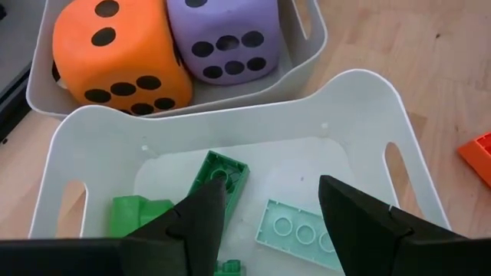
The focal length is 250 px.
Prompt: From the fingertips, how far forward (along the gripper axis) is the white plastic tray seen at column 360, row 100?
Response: 52 millimeters

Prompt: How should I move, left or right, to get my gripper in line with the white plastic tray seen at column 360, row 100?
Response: right

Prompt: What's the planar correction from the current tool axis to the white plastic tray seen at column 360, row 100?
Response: right: 58 millimeters and up: 27 millimeters

